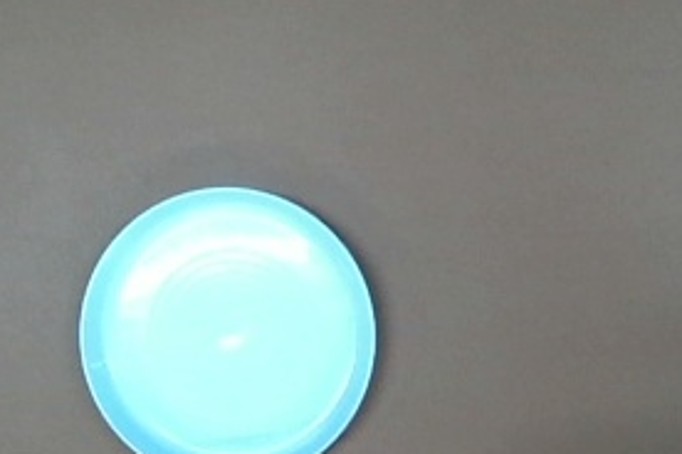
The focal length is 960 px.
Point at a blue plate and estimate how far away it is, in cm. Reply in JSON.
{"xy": [228, 334], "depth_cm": 60.5}
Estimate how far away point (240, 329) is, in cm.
60.5
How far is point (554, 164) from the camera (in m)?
0.597
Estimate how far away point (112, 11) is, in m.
0.608
